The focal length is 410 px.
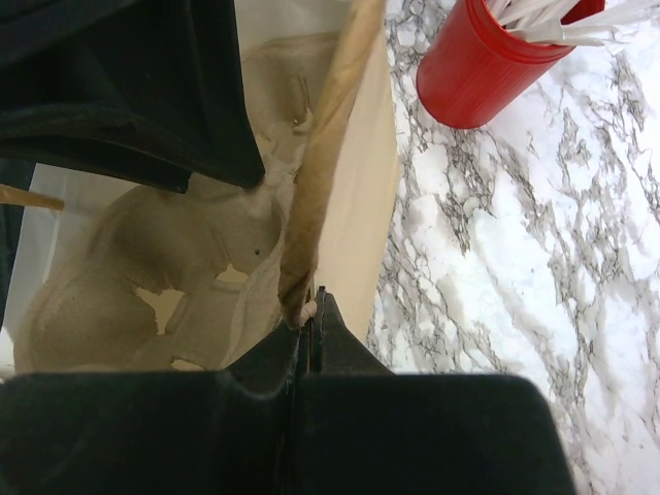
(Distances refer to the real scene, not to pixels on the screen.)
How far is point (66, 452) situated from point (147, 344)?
0.163m

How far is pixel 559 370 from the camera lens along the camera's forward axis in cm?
44.3

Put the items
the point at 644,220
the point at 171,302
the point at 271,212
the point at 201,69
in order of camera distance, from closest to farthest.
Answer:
1. the point at 201,69
2. the point at 271,212
3. the point at 171,302
4. the point at 644,220

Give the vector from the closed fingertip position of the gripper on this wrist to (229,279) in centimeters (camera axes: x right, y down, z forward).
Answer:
(-4.2, -0.6, 3.9)

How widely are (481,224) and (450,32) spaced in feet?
0.651

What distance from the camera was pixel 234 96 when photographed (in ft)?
0.479

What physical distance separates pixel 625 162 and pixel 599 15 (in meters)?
0.239

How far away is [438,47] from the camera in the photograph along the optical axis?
39.3cm

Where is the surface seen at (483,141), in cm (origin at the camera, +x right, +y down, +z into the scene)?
(17.2, -12.3, 46.1)

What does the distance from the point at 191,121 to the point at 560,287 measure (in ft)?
1.479

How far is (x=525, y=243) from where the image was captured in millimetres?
454

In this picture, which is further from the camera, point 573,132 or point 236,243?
point 573,132

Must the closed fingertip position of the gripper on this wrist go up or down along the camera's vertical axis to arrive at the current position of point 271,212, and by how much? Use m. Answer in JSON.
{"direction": "up", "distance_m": 0.035}

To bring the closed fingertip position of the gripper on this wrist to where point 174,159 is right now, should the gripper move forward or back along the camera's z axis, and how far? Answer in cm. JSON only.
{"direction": "back", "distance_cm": 2.2}

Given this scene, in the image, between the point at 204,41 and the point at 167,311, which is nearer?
the point at 204,41

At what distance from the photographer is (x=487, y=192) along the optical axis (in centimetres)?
45.5

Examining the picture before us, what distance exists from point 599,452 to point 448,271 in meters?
0.259

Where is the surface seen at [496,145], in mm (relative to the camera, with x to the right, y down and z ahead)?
(188, -119, 462)

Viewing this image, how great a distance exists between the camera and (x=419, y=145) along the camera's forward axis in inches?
17.78

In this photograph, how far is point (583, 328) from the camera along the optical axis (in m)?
0.451

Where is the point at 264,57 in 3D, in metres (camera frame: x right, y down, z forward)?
(-0.038, -0.106, 0.222)

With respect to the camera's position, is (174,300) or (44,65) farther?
(174,300)

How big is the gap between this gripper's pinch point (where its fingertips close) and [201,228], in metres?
0.069

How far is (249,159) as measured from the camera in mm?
160

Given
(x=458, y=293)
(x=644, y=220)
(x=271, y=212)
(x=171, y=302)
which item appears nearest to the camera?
(x=271, y=212)

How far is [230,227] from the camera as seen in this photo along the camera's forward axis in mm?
175

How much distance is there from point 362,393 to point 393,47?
1.627 ft
